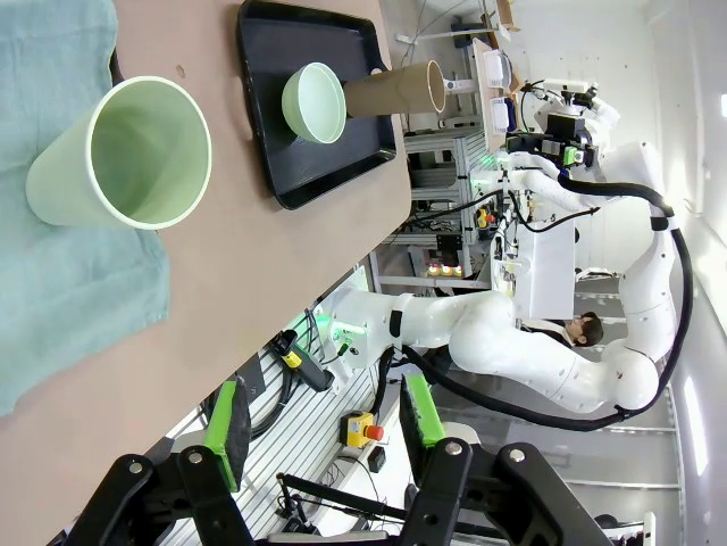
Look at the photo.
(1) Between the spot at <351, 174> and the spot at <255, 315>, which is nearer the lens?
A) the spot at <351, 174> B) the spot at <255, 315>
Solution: B) the spot at <255, 315>
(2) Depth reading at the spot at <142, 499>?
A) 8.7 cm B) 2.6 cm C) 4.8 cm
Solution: A) 8.7 cm
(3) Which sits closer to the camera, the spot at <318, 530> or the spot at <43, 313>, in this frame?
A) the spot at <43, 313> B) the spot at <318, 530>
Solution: A) the spot at <43, 313>
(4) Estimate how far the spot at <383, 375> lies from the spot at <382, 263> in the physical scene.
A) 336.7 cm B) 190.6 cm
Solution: B) 190.6 cm
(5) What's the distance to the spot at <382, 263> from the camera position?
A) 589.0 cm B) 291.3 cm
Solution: B) 291.3 cm
